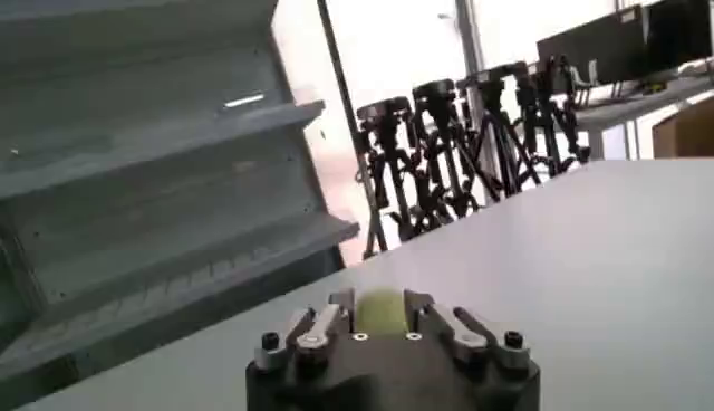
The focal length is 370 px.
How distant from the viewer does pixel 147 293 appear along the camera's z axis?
0.956 meters

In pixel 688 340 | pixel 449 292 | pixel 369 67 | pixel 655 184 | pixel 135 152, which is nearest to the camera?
pixel 688 340

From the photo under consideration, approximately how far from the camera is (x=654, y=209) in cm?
51.3

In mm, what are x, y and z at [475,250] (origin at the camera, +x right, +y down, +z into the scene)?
(170, 58, 532)

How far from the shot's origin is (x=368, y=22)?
1.639 meters

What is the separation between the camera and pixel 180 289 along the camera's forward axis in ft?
3.021

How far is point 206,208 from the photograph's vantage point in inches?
48.18

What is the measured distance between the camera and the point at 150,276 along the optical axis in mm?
1082

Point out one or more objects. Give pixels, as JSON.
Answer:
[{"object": "green fabric", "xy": [379, 312]}]

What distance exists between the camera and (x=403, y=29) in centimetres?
172.6

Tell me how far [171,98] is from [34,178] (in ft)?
1.752

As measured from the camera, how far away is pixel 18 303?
3.231ft

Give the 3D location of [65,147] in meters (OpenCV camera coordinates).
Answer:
(-0.870, -0.185, 1.084)

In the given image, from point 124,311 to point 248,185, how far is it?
1.791 ft

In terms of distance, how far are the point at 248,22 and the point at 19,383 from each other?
1141 millimetres

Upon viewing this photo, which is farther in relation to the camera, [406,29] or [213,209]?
[406,29]

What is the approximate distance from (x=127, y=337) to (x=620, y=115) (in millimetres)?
1960

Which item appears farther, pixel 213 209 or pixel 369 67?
pixel 369 67
